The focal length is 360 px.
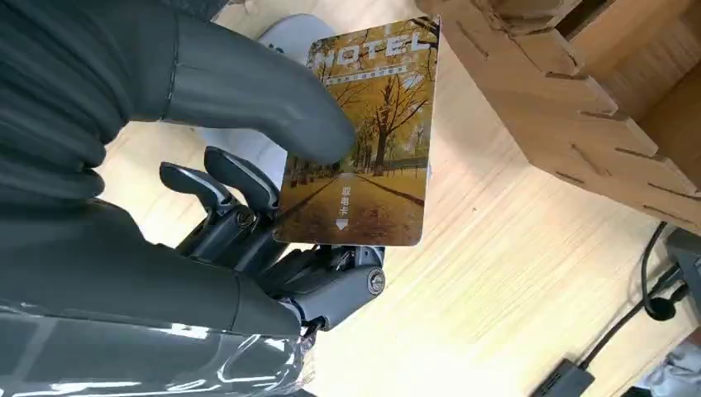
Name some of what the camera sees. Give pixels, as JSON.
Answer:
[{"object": "card", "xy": [364, 141]}]

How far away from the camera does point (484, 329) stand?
0.34m

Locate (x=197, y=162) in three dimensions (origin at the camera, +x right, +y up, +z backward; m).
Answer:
(-0.093, 0.023, -0.217)

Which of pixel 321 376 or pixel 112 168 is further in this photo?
pixel 321 376

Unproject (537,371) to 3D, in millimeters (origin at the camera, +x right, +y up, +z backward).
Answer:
(210, -192, -398)

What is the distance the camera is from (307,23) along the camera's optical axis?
0.650ft

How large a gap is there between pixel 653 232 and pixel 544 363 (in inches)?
7.11

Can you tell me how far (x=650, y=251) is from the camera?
36.4cm

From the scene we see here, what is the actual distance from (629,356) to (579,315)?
132 mm

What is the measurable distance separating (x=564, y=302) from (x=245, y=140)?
351mm

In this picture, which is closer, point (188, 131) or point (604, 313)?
point (188, 131)

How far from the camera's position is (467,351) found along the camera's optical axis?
0.34 meters

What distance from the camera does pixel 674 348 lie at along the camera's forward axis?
18.27 inches

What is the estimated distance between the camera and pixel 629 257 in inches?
14.65

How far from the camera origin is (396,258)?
27.3cm

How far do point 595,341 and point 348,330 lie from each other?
31.7 cm

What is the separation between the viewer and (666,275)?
381mm

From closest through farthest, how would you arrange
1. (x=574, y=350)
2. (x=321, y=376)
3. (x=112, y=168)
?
(x=112, y=168), (x=321, y=376), (x=574, y=350)
